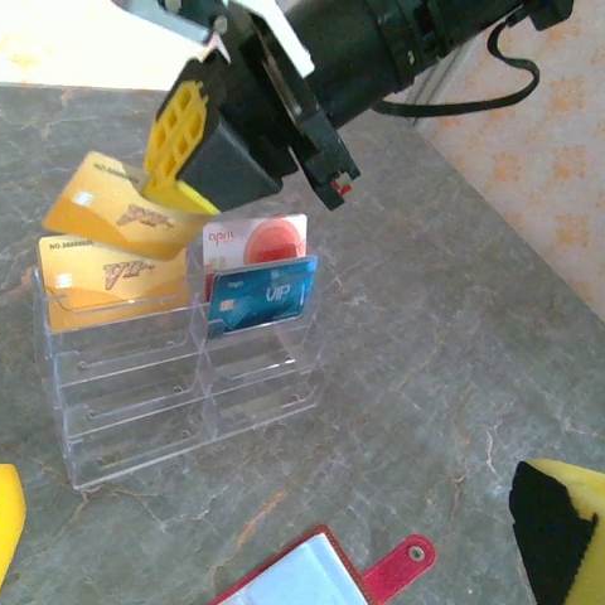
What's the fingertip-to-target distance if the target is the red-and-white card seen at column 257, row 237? 0.277 meters
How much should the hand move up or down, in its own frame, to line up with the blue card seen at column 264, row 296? 0.082 meters down
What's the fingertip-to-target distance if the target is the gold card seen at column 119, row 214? 0.207 meters
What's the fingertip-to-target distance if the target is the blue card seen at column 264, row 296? 0.273 meters
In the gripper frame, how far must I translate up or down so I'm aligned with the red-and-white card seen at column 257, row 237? 0.041 meters down
